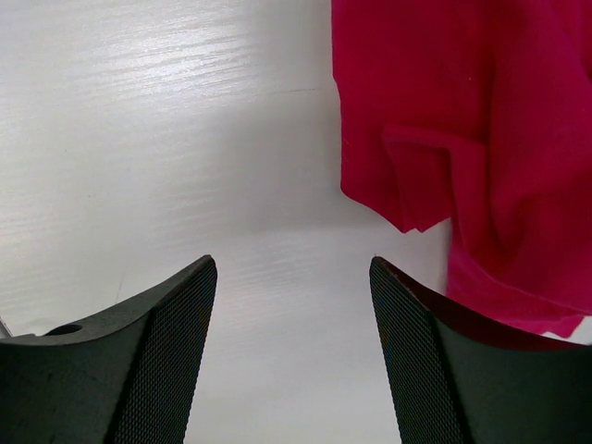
<question>Need depth of pixel (434, 386) from the camera.
A: 8.3 cm
B: 3.8 cm
C: 18.3 cm</question>
<answer>A: 8.3 cm</answer>
<question>Need depth of pixel (282, 193) from the camera.
A: 18.3 cm
B: 27.0 cm</question>
<answer>A: 18.3 cm</answer>
<question>Need depth of pixel (6, 198) from the camera.
A: 26.4 cm
B: 11.8 cm
C: 17.6 cm</question>
<answer>C: 17.6 cm</answer>
<question>Need depth of pixel (135, 131) from the camera.
A: 28.0 cm
B: 16.6 cm</question>
<answer>B: 16.6 cm</answer>
<question>Need depth of pixel (33, 156) from the camera.
A: 24.7 cm
B: 11.5 cm
C: 7.8 cm
D: 16.8 cm</question>
<answer>D: 16.8 cm</answer>
